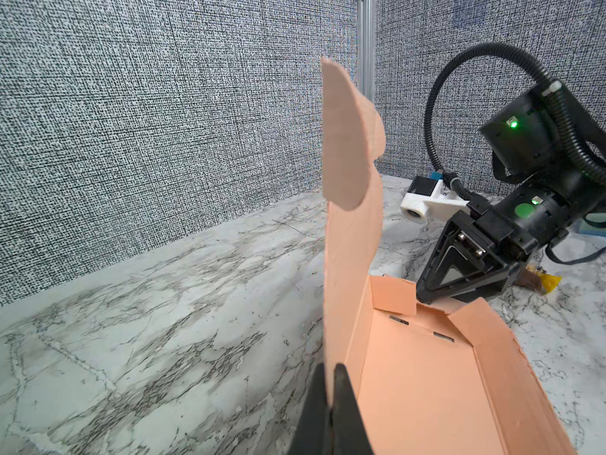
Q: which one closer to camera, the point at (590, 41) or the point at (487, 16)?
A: The point at (590, 41)
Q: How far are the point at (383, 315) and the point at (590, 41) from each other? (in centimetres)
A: Approximately 59.6 cm
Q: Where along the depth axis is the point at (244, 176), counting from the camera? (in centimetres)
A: Approximately 62.0 cm
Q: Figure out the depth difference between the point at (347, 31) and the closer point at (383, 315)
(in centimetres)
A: Approximately 45.5 cm
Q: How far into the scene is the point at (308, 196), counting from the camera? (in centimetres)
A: Approximately 64.3 cm
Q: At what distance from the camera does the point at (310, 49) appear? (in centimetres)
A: Approximately 64.5 cm
